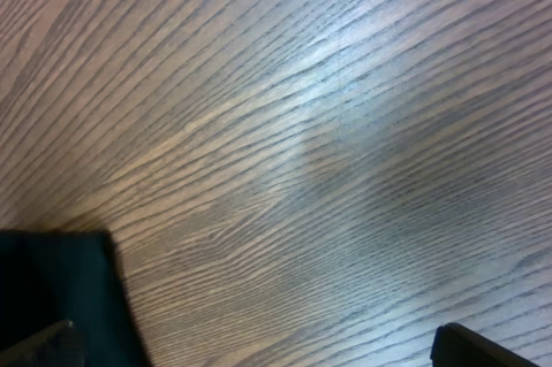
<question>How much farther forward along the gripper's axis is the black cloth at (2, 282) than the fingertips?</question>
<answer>188 mm forward.</answer>
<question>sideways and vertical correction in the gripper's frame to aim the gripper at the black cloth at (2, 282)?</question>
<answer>Go 219 mm to the left and 121 mm down.</answer>
